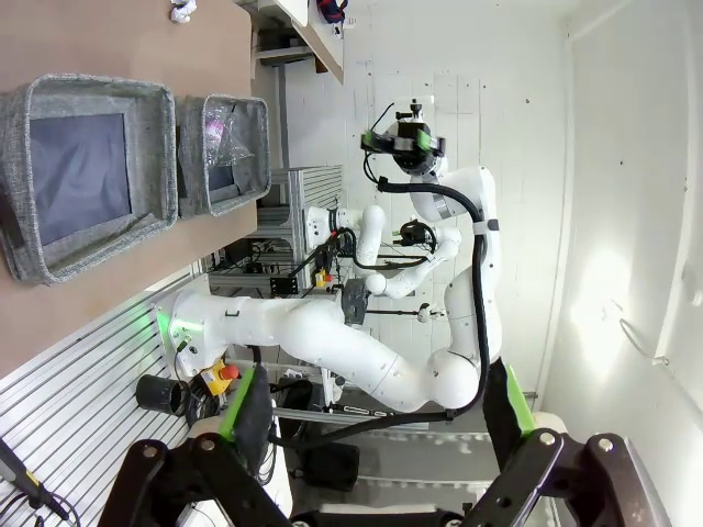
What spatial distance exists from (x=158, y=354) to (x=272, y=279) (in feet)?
3.910

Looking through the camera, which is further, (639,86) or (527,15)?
(527,15)

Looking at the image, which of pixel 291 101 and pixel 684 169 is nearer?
pixel 684 169

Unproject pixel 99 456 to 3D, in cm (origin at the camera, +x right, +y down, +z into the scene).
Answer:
(-50.5, 36.9, 61.1)

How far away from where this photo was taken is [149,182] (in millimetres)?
564

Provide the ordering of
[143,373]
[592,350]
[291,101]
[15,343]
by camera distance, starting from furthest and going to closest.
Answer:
1. [291,101]
2. [592,350]
3. [143,373]
4. [15,343]

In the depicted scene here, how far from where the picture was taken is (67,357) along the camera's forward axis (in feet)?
1.841

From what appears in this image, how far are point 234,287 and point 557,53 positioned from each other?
10.653ft

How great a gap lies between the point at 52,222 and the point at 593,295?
319.1 cm

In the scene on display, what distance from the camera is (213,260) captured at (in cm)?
218.3

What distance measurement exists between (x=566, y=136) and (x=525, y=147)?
1.319 ft

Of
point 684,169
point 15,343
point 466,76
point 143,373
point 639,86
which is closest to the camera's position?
point 15,343

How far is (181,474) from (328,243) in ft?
6.472

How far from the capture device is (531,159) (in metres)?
3.185

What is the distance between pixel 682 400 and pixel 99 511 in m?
2.342

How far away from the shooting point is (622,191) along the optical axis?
218.8 cm

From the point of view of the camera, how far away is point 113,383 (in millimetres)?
682

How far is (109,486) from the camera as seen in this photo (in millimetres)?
624

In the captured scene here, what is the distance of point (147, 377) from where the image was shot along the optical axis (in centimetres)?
78.1

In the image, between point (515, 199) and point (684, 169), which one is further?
point (515, 199)

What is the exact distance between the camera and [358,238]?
1967mm

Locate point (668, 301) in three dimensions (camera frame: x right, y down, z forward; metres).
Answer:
(1.633, 0.166, 1.621)

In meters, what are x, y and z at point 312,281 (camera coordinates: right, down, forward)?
(-0.223, 0.063, 2.082)
